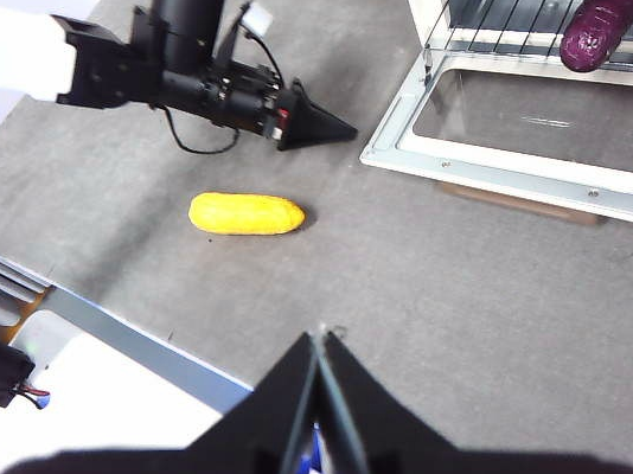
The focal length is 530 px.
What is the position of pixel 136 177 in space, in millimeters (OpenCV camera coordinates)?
(-229, -76, 685)

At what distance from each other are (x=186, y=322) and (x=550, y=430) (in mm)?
347

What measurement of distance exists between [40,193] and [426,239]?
54.3 centimetres

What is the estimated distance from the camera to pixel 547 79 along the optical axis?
0.53 meters

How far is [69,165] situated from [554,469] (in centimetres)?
79.2

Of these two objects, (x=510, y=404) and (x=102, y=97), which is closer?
(x=510, y=404)

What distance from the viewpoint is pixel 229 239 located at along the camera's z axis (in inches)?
22.81

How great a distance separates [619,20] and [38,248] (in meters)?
0.67

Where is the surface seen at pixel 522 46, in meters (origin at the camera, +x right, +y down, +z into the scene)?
(0.191, -0.177, 0.500)

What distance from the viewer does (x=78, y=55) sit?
41.0 centimetres

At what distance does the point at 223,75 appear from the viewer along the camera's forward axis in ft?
1.56

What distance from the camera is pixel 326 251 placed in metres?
0.53

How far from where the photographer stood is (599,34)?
1.273ft

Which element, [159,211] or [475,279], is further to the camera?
[159,211]

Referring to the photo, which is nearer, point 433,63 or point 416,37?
point 433,63

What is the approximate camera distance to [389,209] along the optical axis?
1.719ft

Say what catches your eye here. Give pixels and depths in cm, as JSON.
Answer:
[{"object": "corn cob", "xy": [245, 212], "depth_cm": 53.6}, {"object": "eggplant", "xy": [609, 14], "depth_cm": 38.7}]

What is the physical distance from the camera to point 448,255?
0.48 metres
